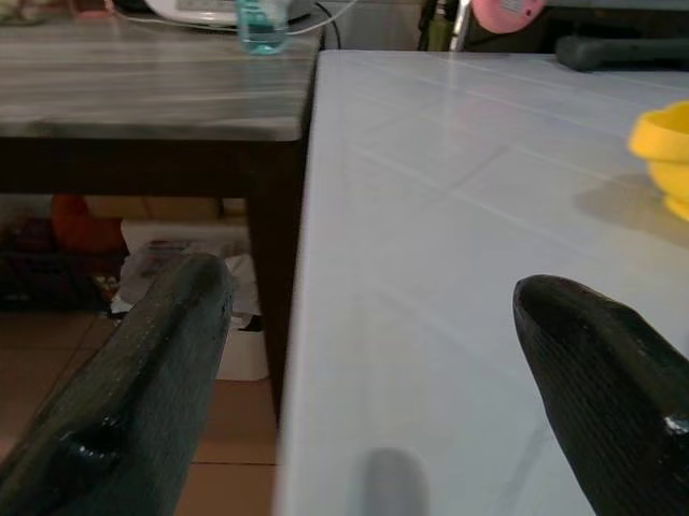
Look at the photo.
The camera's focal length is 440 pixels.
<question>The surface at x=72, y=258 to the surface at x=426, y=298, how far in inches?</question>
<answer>43.0 inches or so.</answer>
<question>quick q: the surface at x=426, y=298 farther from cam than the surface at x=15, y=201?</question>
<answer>No.</answer>
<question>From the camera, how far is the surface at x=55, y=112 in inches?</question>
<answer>About 14.9 inches from the camera.</answer>
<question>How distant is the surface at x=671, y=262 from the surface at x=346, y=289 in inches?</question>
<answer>approx 7.0 inches</answer>
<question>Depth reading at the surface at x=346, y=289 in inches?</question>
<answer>Maybe 8.2 inches.</answer>
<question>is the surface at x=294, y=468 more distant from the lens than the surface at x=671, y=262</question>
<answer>No.</answer>
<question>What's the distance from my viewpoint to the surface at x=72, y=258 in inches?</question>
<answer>About 41.1 inches.</answer>
